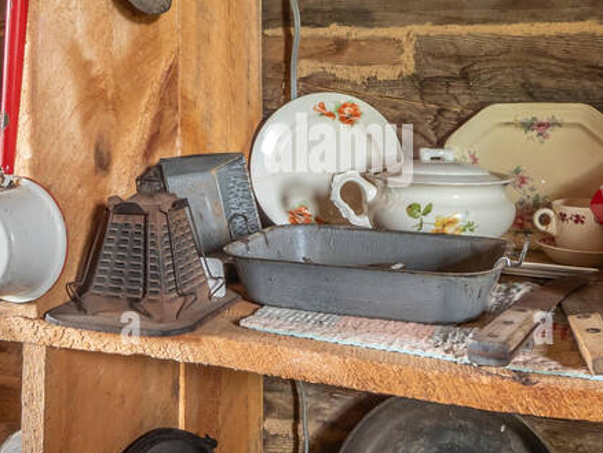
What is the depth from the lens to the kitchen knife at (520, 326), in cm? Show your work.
Edge pixels: (472, 363), (586, 275)
Real size across the line of sight ≈ 13.9 cm
Size in pixels = sqrt((586 - 472)^2 + (363 - 275)^2) = 144 px
Focal length ≈ 770 px
Distance from the camera = focal length * real size / size in pixels = 770 * 13.9 / 144 = 74.3 cm
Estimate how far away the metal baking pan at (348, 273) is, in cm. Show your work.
Edge pixels: (226, 258), (497, 282)
Real size across the line of sight ≈ 29.5 cm
Size in pixels = sqrt((497 - 226)^2 + (282 - 258)^2) = 272 px
Distance from the camera = focal length * real size / size in pixels = 770 * 29.5 / 272 = 83.5 cm
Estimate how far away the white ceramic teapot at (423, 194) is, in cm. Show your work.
Edge pixels: (330, 190), (514, 201)
Real size across the line of sight ≈ 21.6 cm
Size in pixels = sqrt((514 - 330)^2 + (201 - 190)^2) = 184 px
Distance from the camera = focal length * real size / size in pixels = 770 * 21.6 / 184 = 90.4 cm
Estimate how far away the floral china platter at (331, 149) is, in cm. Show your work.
Edge pixels: (249, 158), (403, 158)
Real size across the line of sight ≈ 23.1 cm
Size in pixels = 403 - 249 = 154 px
Distance from the camera = focal length * real size / size in pixels = 770 * 23.1 / 154 = 115.5 cm
